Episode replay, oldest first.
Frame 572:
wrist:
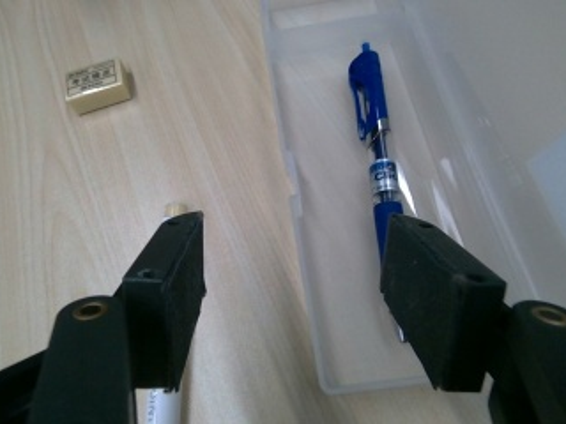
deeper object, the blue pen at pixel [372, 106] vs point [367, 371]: The blue pen at pixel [372, 106].
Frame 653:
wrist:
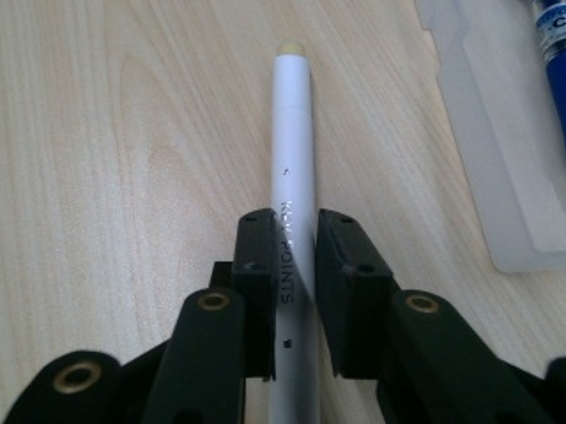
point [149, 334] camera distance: 4.2 inches.
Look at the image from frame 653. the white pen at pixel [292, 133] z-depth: 4.7 inches.
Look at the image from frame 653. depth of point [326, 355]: 3.5 inches.
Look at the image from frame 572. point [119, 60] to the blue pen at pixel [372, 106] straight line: 5.4 inches.
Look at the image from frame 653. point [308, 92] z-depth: 5.0 inches.
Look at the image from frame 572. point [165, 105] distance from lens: 8.1 inches.
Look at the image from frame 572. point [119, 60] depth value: 8.0 inches.
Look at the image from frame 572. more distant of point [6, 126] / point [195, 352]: Point [6, 126].
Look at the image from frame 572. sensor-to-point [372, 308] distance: 6.1 inches.
